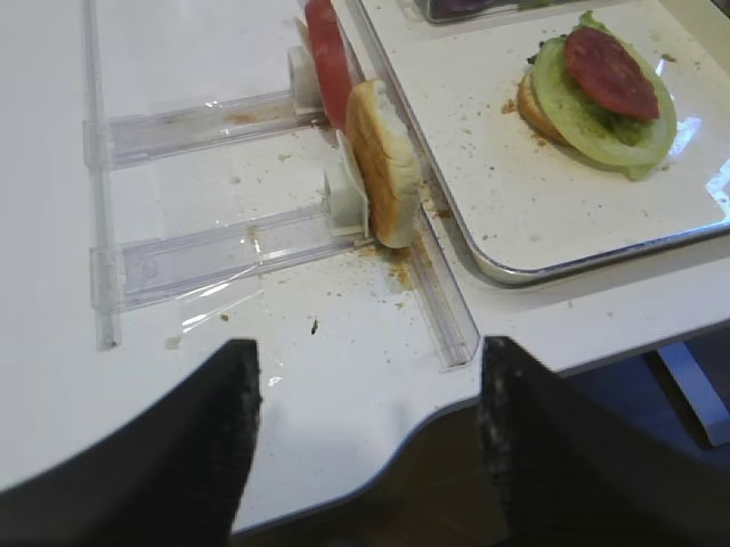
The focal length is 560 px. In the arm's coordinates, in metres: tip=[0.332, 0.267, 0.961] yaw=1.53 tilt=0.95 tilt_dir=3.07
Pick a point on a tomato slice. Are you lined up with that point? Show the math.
Tomato slice: pixel (326, 63)
Spot straight below the gripper: (354, 496)
Gap right in the image ≈ -0.018 m
Gap up in the image ≈ 0.216 m
Image right, in the arm's axes = (cos(yaw), sin(yaw)) = (cos(1.53), sin(1.53)) = (0.041, 0.999)
Image up, in the arm's axes = (-sin(yaw), cos(yaw)) = (-0.999, 0.041)
Move = gap right × image right + gap up × image up = -0.018 × (0.041, 0.999) + 0.216 × (-0.999, 0.041) = (-0.217, -0.009) m
Target = tip + move = (0.332, 0.267) + (-0.217, -0.009) = (0.115, 0.258) m
Length of the move = √((-0.217)² + (-0.009)²) = 0.217 m
Lined up (within 0.02 m)? 0.217 ≥ 0.02, so no
